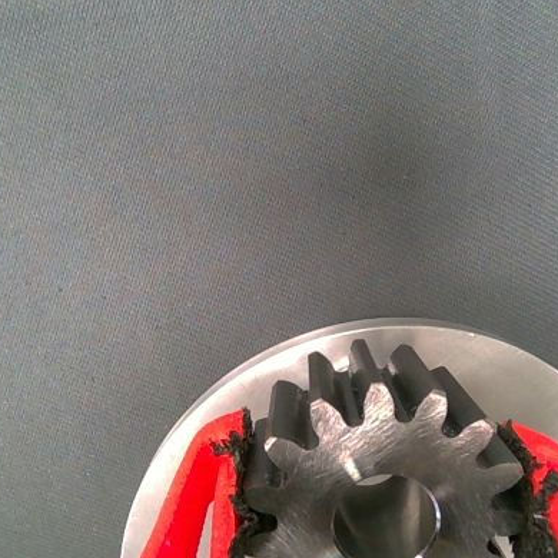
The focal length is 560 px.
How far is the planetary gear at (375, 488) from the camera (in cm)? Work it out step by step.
Actual span: about 3.9 cm
Endpoints: (245, 485), (508, 493)
Span in the image = sqrt((508 - 245)^2 + (493 - 485)^2) = 263 px
Distance from the camera = focal length * actual span / span in the image = 560 * 3.9 / 263 = 8.3 cm
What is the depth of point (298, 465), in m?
0.079
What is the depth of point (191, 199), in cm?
12.2
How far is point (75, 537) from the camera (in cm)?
13.7
